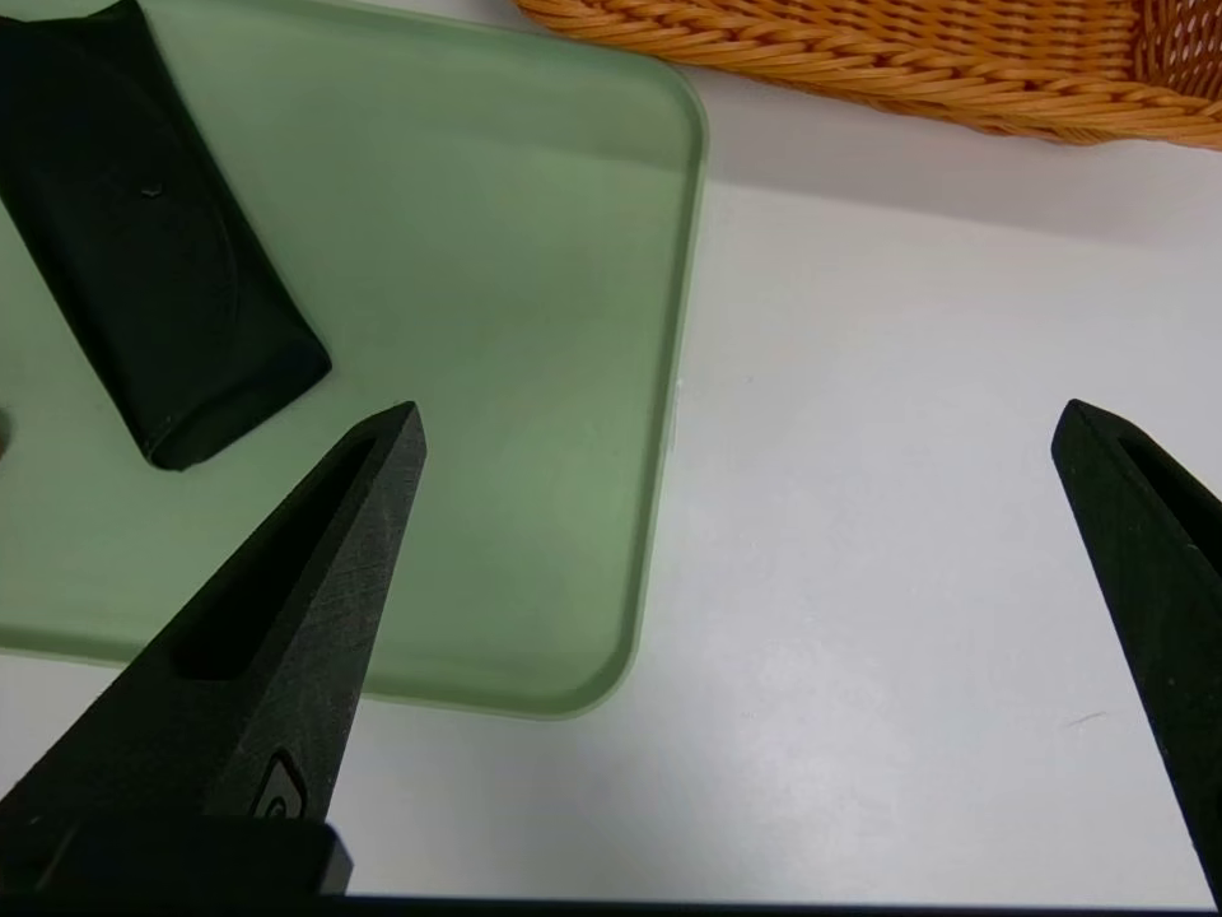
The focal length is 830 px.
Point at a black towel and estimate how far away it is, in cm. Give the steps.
Pixel: (125, 242)
Edges: (30, 251), (209, 153)
Span in pixels = √((209 - 30)² + (251 - 153)²) = 204 px
Physical span ≈ 7.2 cm
Distance from the camera = focal length × physical span / span in pixels = 830 × 7.2 / 204 = 29.3 cm
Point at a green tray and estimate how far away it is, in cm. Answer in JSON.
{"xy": [480, 383], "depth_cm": 33.9}
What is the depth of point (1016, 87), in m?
0.271
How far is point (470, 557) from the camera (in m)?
0.337
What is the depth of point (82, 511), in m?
0.325
